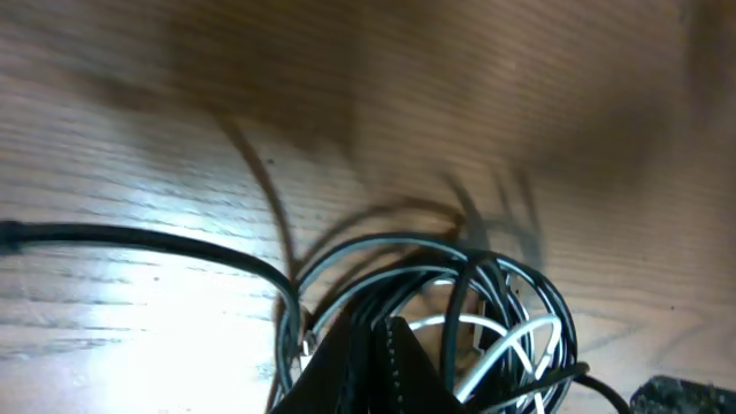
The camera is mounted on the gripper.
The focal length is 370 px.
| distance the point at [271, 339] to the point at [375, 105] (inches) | 4 |
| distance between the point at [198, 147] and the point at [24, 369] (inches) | 4 |
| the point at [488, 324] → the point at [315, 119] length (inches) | 5 |
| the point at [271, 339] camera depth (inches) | 6 |
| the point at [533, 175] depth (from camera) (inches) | 7 |
